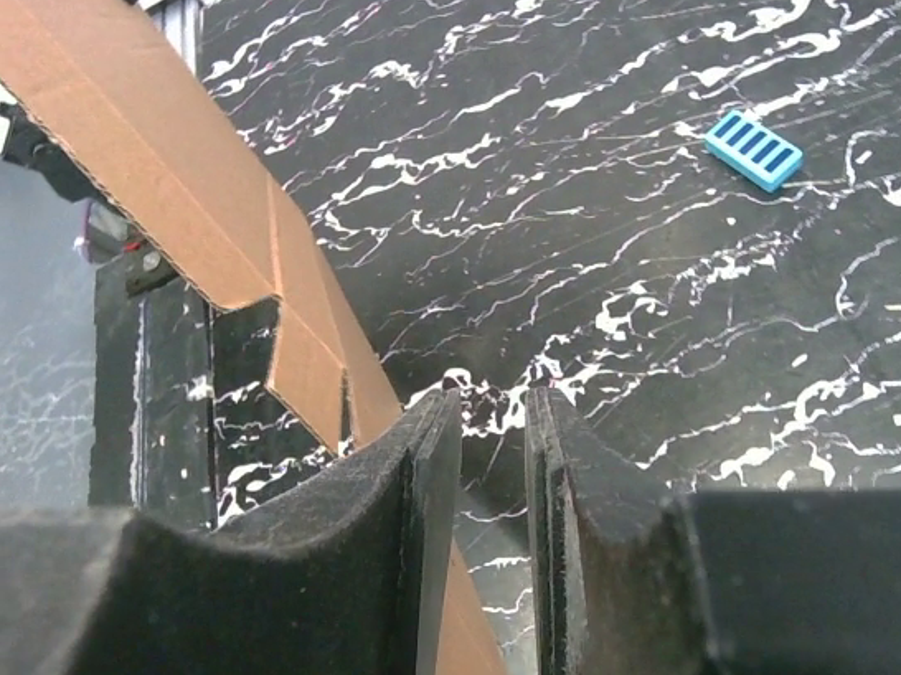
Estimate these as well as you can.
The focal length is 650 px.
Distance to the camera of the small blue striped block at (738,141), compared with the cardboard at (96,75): farther.
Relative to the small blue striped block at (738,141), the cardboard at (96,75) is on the left in the image.
